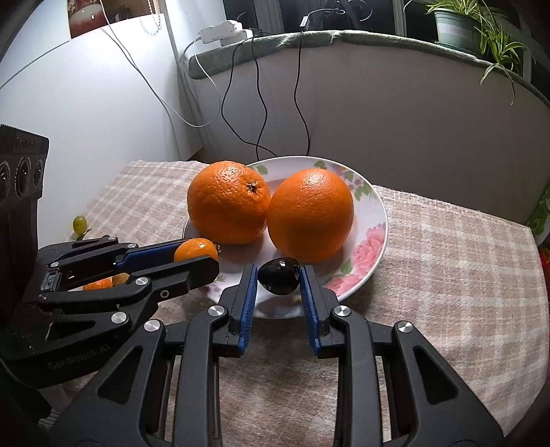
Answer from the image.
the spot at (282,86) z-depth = 0.433 m.
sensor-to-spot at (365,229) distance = 0.163 m.
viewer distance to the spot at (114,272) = 0.113 m.
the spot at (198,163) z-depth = 0.338 m.
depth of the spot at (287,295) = 0.134 m.
